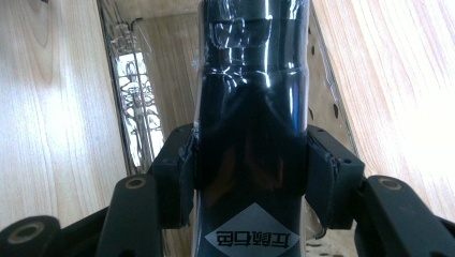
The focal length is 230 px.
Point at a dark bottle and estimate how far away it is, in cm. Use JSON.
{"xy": [250, 122], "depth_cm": 8.1}
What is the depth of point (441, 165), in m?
0.246
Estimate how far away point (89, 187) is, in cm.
21.8
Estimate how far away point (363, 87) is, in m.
0.251
